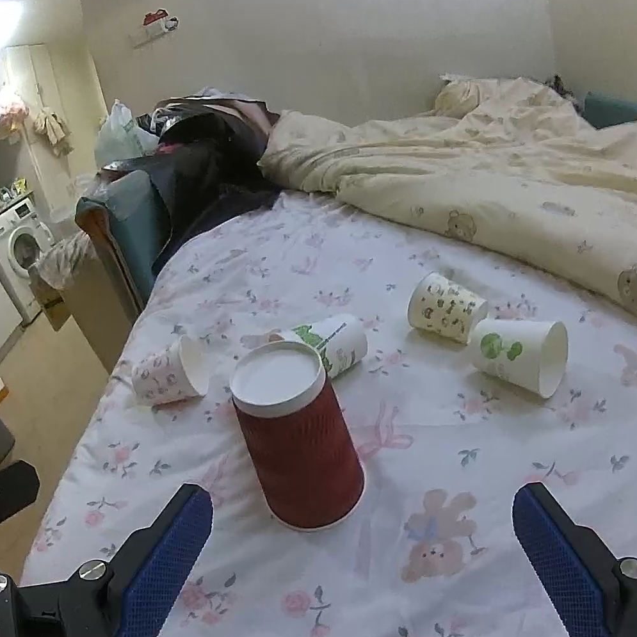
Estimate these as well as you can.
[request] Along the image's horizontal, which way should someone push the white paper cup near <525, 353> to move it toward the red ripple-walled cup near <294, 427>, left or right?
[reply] left
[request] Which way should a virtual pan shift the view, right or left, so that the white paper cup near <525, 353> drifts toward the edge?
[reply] left
